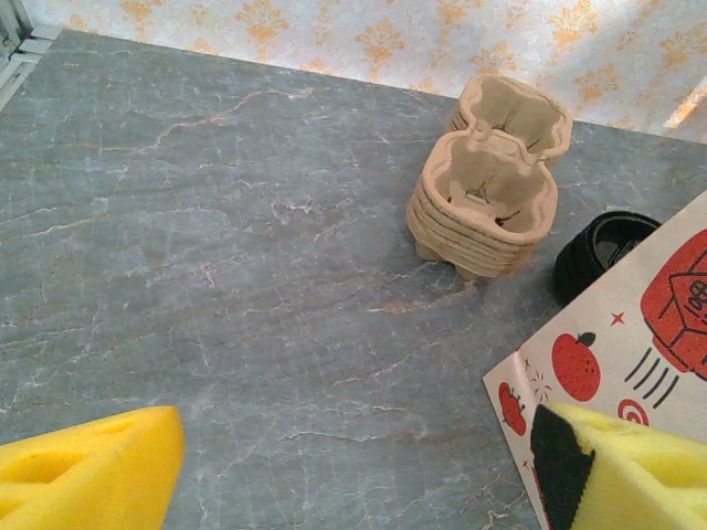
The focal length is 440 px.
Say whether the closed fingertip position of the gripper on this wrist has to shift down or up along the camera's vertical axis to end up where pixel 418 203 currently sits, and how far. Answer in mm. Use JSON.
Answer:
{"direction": "up", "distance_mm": 83}

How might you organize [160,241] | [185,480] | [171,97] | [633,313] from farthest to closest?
[171,97] → [160,241] → [185,480] → [633,313]

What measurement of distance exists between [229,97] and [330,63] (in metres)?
0.147

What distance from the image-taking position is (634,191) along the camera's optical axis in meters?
0.506

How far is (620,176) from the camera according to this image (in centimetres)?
51.8

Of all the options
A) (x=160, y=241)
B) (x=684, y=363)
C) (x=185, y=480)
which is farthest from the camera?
(x=160, y=241)

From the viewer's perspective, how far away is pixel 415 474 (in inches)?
11.61

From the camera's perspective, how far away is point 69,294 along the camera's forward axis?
322mm

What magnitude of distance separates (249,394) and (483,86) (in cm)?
35.3

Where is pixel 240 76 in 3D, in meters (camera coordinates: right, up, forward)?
(-0.124, 0.217, 0.496)

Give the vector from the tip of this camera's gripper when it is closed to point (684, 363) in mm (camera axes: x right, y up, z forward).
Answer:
(137, -6, 84)

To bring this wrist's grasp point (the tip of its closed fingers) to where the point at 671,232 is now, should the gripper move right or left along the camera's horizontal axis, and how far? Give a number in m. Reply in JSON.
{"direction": "right", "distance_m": 0.132}

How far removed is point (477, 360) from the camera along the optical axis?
0.350m

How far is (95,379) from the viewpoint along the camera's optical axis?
0.293 meters

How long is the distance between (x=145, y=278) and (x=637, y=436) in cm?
33.9

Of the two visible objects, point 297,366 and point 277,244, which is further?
point 277,244

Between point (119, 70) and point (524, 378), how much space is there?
498 millimetres

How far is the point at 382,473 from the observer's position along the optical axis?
0.956 feet

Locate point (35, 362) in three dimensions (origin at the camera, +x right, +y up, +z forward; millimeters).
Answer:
(-212, -66, 292)

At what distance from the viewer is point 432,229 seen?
0.334 m

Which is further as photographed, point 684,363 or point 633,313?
point 633,313

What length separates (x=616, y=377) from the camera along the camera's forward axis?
0.209 metres

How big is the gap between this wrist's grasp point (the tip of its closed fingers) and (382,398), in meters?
0.236

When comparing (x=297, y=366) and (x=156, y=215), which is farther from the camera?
(x=156, y=215)

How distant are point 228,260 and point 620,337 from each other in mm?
280

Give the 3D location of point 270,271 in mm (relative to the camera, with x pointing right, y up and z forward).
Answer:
(-65, -4, 362)

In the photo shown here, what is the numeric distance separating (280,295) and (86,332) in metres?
0.141
